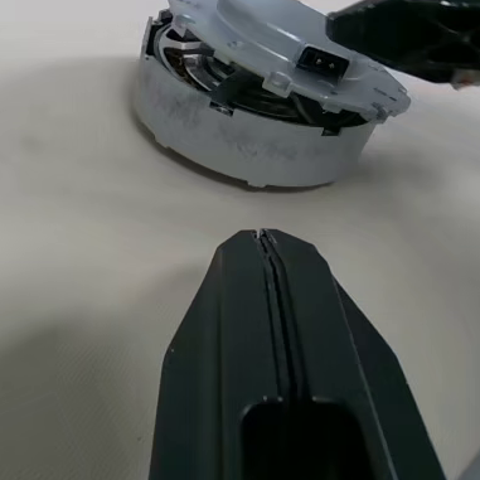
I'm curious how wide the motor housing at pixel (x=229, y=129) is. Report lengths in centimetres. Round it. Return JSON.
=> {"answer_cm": 8}
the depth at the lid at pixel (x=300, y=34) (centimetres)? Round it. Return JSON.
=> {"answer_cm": 15}
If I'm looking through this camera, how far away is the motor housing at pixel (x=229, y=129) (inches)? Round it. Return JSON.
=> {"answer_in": 6}
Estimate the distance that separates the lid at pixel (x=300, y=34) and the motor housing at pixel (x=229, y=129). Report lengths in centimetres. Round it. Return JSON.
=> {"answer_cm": 4}
